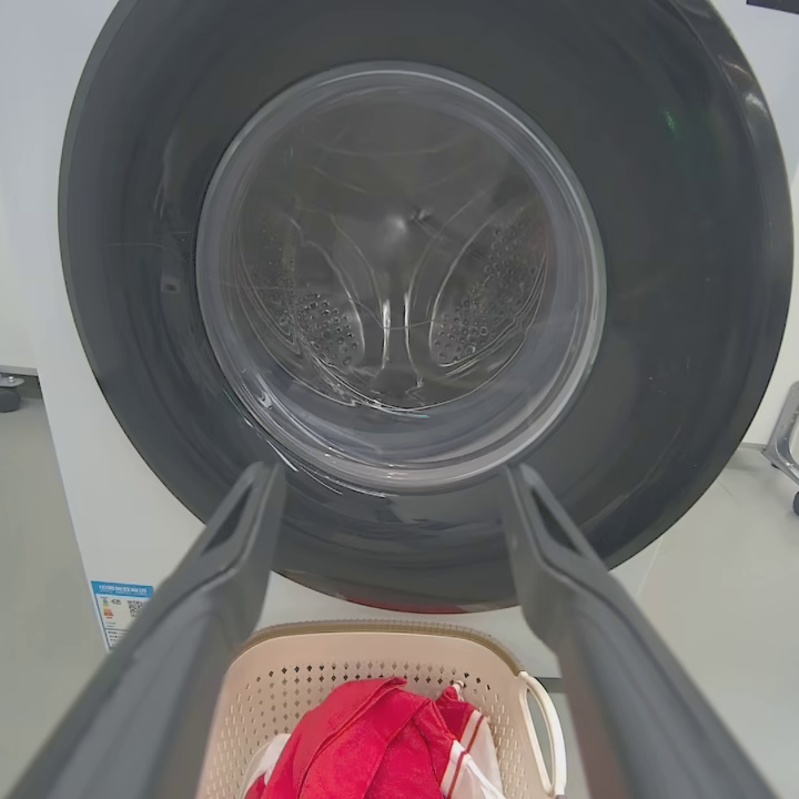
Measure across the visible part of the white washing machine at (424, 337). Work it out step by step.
Actual size ≈ 50.5 cm
Edges: (32, 337), (779, 337)
Size in the image = 779 − 32 = 747 px
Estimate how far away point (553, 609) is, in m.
0.082
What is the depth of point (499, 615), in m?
0.536
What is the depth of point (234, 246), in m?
0.416
